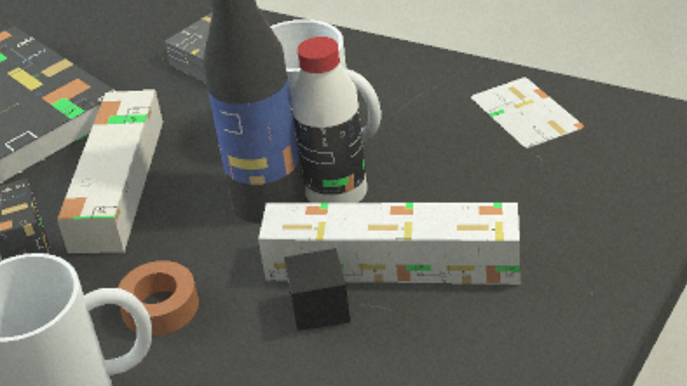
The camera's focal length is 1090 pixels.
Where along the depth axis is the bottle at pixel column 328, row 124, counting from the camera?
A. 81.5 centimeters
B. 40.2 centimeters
A
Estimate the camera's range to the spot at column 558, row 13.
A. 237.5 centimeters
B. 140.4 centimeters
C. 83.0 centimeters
A
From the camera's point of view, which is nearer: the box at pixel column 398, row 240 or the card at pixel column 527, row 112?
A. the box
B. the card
A
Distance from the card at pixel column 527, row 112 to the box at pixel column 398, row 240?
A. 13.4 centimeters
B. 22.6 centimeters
B
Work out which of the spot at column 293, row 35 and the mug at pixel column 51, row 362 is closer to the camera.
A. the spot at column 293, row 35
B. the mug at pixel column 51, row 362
B
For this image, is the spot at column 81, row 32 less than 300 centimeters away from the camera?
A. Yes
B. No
A
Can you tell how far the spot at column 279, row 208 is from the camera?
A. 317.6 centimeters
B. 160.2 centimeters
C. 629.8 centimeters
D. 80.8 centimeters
D
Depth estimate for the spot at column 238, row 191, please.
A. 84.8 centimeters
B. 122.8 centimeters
A
